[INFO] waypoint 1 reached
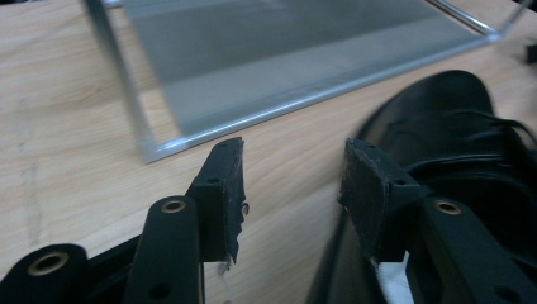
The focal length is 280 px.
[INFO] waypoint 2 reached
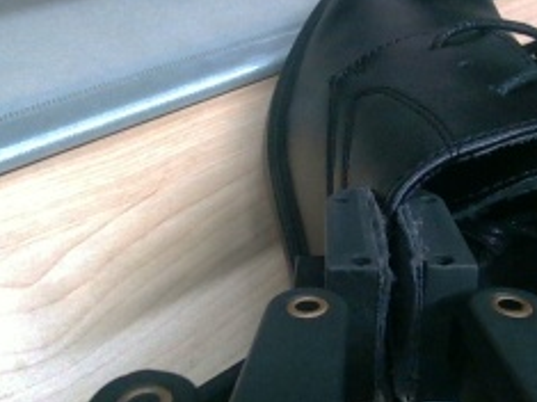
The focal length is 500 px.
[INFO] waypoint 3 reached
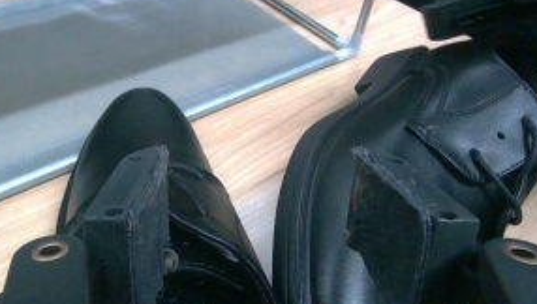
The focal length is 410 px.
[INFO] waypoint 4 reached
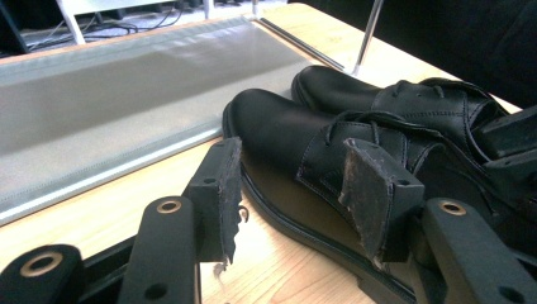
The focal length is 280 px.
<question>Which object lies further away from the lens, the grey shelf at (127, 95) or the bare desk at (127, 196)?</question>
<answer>grey shelf</answer>
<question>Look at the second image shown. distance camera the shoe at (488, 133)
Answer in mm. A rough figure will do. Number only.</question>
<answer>105</answer>
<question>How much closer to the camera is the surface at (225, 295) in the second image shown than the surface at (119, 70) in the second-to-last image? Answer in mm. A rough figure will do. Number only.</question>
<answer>171</answer>
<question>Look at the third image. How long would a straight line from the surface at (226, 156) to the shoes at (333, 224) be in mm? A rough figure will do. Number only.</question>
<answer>147</answer>
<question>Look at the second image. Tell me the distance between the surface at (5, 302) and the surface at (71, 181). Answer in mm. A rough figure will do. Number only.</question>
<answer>54</answer>
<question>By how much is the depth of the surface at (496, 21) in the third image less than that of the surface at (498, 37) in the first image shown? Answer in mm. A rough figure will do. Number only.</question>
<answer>120</answer>
